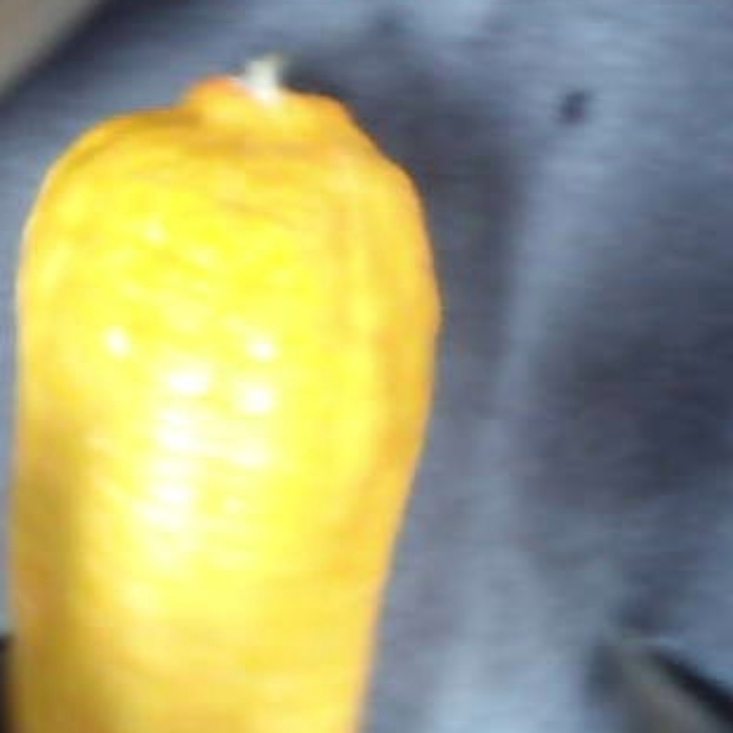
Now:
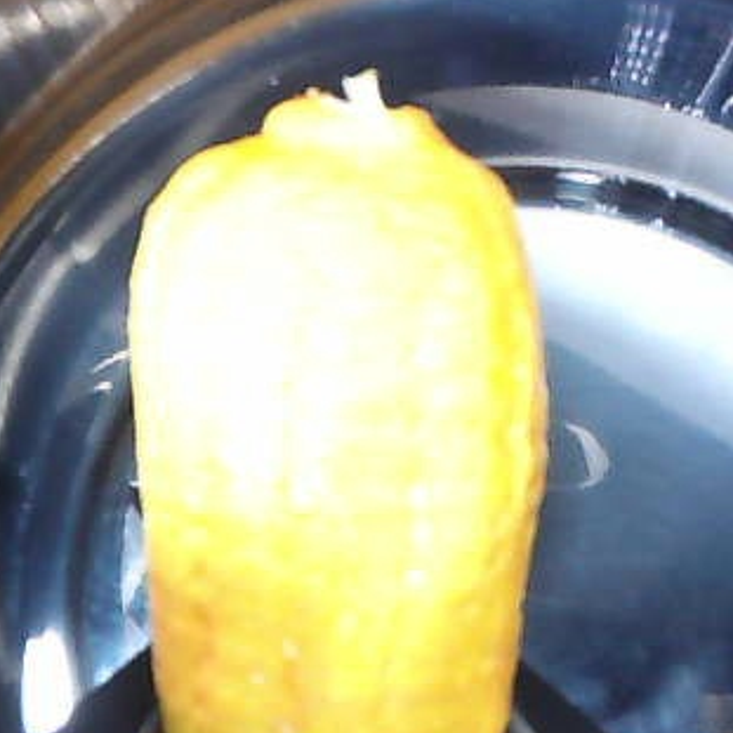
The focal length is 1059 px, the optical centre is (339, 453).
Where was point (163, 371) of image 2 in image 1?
moved
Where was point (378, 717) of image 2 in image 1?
moved
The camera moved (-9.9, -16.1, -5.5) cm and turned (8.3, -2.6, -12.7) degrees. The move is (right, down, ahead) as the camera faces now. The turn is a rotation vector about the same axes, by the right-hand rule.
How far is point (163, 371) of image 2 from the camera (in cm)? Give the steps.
In image 1: it moved, so can't triangulate
Estimated depth ≈ 8.8 cm
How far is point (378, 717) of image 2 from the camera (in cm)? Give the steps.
In image 1: it moved, so can't triangulate
Estimated depth ≈ 9.0 cm
